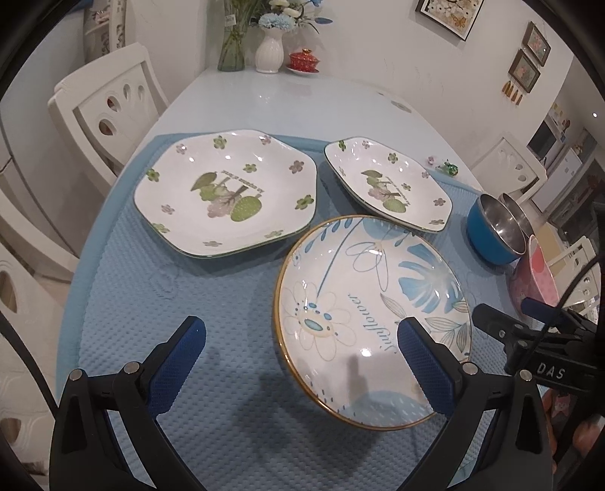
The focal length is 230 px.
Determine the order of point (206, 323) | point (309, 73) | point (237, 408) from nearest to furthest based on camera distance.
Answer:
1. point (237, 408)
2. point (206, 323)
3. point (309, 73)

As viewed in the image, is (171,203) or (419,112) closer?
(171,203)

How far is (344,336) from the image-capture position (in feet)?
0.58

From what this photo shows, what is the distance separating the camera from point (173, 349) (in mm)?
76

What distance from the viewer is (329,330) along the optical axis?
0.18 metres

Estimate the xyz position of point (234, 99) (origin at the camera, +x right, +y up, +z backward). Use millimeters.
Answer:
(-142, 332, -414)

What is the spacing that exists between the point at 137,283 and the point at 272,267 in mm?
126

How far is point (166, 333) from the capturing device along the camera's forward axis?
0.504 ft

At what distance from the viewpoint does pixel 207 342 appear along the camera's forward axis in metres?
0.16

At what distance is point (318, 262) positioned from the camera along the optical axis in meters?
0.20

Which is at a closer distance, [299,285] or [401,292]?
[299,285]

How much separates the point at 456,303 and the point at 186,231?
278 millimetres

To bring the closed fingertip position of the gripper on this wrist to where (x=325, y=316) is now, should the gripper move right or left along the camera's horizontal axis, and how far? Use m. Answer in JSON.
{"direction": "right", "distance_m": 0.021}

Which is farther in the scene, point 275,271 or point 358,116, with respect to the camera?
point 358,116

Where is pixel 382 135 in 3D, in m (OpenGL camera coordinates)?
(0.180, 0.254, -0.438)

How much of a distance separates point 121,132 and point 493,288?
0.70m

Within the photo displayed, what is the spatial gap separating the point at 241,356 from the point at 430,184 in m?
0.34

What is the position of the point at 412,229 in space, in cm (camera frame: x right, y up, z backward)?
(12.2, 2.5, -23.1)

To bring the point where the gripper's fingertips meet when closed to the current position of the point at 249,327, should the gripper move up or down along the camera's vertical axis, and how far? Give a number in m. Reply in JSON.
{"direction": "down", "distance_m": 0.025}

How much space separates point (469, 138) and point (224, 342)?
1.40 metres

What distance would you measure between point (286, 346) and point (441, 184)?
0.39 meters

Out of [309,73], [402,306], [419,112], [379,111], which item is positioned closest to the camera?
[402,306]

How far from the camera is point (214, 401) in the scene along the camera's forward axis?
135 mm

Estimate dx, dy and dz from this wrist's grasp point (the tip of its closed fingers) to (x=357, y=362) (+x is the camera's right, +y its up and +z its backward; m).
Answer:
(0.046, -0.053, -0.035)

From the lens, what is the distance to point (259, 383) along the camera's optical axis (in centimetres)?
15.0

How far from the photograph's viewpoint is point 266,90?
1.561ft

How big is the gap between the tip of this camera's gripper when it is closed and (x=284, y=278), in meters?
0.04
